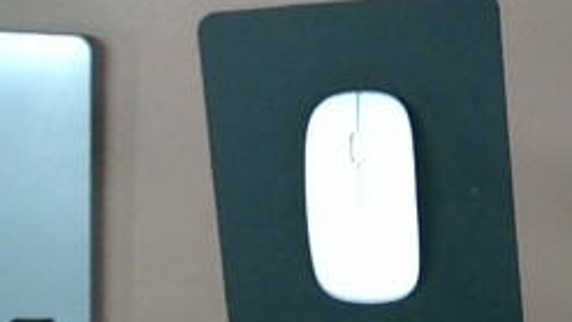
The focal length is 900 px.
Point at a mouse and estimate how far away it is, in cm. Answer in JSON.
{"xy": [364, 195], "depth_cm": 46.7}
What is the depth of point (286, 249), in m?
0.495
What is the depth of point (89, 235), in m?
0.499
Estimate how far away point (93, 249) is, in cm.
50.7
